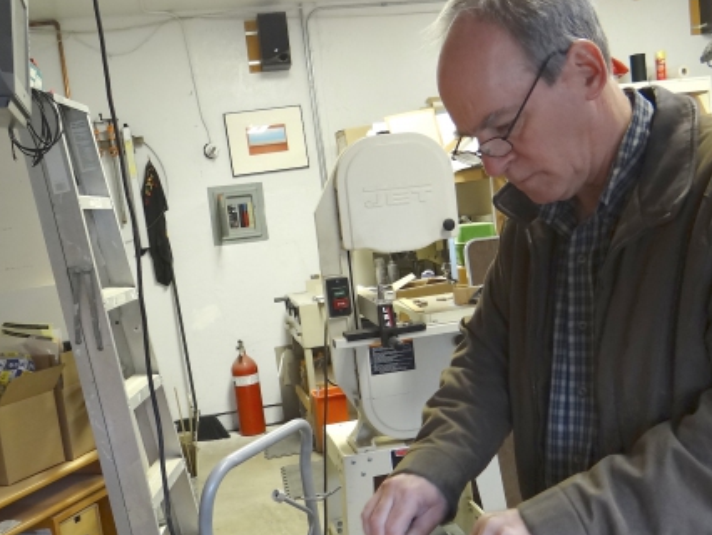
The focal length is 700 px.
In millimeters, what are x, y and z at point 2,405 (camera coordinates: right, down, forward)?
(-967, 379, 1919)

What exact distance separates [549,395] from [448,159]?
102 cm

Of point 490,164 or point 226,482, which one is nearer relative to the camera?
point 490,164

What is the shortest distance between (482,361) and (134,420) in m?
1.28

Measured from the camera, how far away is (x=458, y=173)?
12.2ft

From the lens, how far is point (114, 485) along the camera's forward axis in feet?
6.79

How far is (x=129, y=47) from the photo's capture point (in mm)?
4356

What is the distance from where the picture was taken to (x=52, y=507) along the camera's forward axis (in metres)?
2.02

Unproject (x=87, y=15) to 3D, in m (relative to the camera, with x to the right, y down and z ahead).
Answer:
(-1.56, -1.46, 4.23)

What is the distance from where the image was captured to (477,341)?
1.23m

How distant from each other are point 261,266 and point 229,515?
1725 mm

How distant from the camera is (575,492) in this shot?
0.73m

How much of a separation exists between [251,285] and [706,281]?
12.8 feet

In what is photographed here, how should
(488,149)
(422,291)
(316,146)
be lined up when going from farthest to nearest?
(316,146)
(422,291)
(488,149)

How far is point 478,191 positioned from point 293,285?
137 cm

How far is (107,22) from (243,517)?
2996 millimetres

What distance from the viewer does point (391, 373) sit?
2032mm

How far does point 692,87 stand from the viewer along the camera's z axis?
398 centimetres

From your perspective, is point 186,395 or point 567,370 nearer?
point 567,370

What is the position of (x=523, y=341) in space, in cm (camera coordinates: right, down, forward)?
(27, 12, 111)

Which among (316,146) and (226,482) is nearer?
(226,482)

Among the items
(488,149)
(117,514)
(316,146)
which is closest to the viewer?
(488,149)

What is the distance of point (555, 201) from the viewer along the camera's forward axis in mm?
1068
